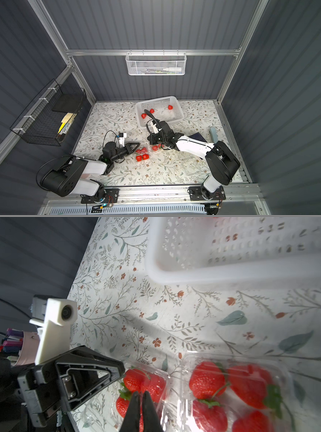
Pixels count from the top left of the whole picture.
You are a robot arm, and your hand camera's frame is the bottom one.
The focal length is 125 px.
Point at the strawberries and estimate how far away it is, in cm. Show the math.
Pixel: (207, 380)
Edge pixels: (189, 386), (222, 373)
Apparent size = sqrt((222 - 189)**2 + (386 - 373)**2) = 35 px
Physical size ~ 4.1 cm
Distance = focal length * physical size / apparent size = 125 * 4.1 / 35 = 14.6 cm
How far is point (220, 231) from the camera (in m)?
0.21
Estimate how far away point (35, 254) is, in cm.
42.7
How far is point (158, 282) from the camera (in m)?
0.13
